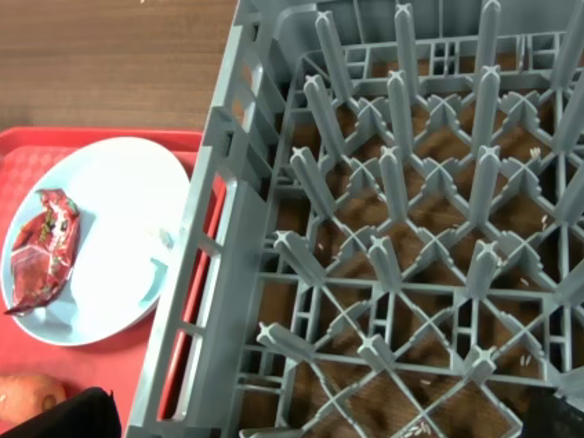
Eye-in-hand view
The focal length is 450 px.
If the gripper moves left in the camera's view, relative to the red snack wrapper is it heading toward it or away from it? Toward it.
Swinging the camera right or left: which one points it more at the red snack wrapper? Left.
